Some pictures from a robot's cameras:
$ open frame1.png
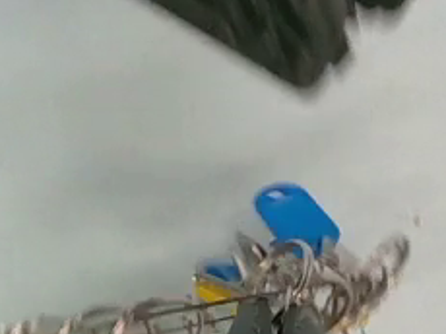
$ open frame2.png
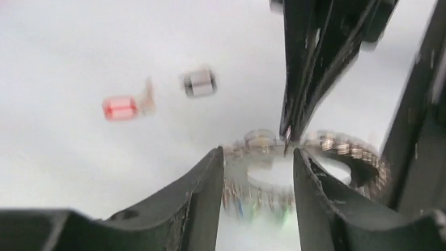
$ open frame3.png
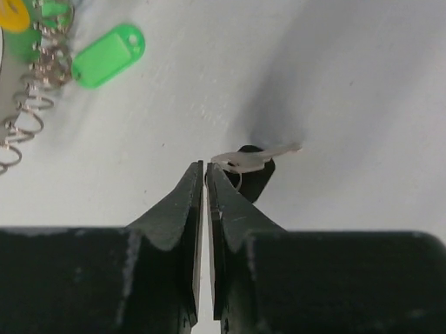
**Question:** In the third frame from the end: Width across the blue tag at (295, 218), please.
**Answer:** Probably around 4.2 centimeters.

